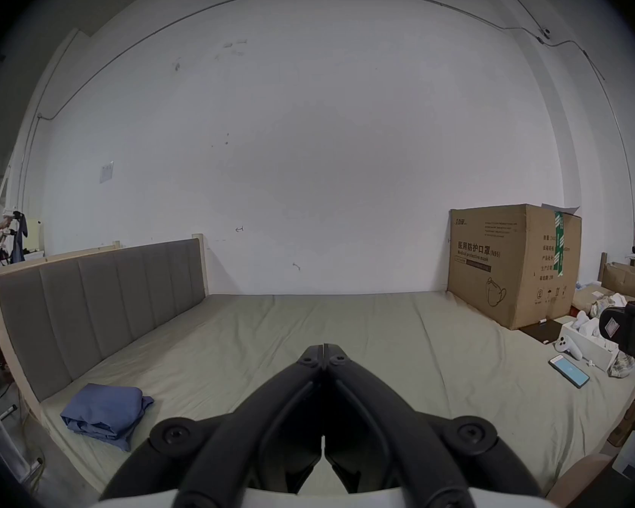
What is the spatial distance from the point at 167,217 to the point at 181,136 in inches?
22.51

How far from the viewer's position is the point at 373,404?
59mm

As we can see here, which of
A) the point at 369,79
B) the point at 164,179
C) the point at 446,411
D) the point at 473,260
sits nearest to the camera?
the point at 446,411

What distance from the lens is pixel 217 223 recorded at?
1.217 m

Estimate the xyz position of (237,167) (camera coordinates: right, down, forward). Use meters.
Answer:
(-0.480, -0.520, 1.170)

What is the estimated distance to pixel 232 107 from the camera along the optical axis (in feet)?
3.667

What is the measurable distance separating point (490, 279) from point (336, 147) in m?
1.054

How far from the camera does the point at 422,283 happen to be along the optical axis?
120.0 cm

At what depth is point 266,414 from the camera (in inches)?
2.22

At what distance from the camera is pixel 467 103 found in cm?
101.4

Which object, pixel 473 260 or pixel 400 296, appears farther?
pixel 400 296

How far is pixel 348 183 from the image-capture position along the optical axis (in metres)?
1.155

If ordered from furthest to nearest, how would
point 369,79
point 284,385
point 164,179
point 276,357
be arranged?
point 164,179, point 369,79, point 276,357, point 284,385

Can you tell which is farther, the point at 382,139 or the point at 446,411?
the point at 382,139

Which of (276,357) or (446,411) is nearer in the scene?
(446,411)

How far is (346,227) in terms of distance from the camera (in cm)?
118.7

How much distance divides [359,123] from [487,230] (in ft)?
2.965

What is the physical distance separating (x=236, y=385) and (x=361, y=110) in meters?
1.427

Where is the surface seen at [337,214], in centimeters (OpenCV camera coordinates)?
(11.1, -22.0, 118.0)

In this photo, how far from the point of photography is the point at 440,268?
3.887 feet

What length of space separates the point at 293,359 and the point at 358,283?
71.5 centimetres

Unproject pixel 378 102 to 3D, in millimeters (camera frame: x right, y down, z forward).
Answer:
(365, -931, 1075)

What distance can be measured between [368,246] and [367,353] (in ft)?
2.281
